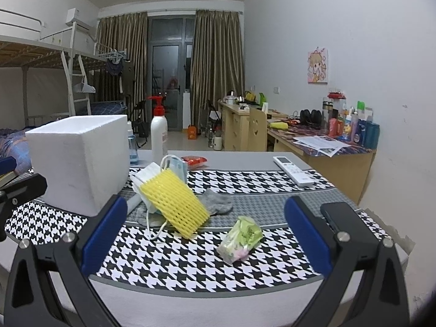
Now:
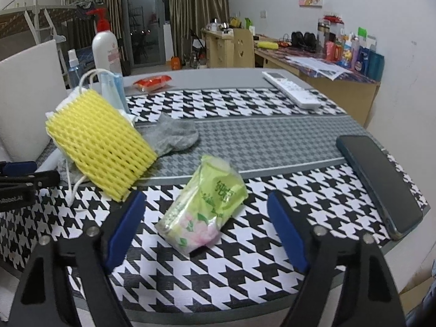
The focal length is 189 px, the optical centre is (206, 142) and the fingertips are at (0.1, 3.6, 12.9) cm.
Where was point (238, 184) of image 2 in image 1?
[258, 230]
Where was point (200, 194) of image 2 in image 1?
[240, 233]
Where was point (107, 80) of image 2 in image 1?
[176, 163]
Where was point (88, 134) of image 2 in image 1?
[171, 197]
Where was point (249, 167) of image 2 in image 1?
[263, 224]
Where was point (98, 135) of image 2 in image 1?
[177, 199]
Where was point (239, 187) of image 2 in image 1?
[259, 232]
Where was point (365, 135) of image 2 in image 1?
[344, 201]
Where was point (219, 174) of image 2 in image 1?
[249, 224]
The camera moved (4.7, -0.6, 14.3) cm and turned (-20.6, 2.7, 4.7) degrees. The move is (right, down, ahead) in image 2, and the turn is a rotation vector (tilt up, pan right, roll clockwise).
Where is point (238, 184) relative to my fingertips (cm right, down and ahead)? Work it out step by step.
Same point in image 1: (258, 230)
Lens distortion: too large to triangulate
Depth by eye ≈ 14.4 cm
Right of the camera = (x - centre x) × depth / focal length = (238 - 206) × 14.4 / 189 = 2.4 cm
Down from the camera = (y - centre y) × depth / focal length = (184 - 142) × 14.4 / 189 = 3.2 cm
From the fingertips = (right, down, depth) - fingertips = (2.4, 3.2, 14.4) - (0.1, 3.6, 12.9) = (2.3, -0.4, 1.5) cm
Is that point where the fingertips would close? no
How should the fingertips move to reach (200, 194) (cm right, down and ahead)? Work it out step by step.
Same point in image 1: (240, 233)
Lens distortion: too large to triangulate
Depth by eye ≈ 12.8 cm
Right of the camera = (x - centre x) × depth / focal length = (200 - 206) × 12.8 / 189 = -0.4 cm
Down from the camera = (y - centre y) × depth / focal length = (194 - 142) × 12.8 / 189 = 3.5 cm
From the fingertips = (right, down, depth) - fingertips = (-0.4, 3.5, 12.8) - (0.1, 3.6, 12.9) = (-0.5, -0.1, -0.1) cm
Is that point where the fingertips would close? yes
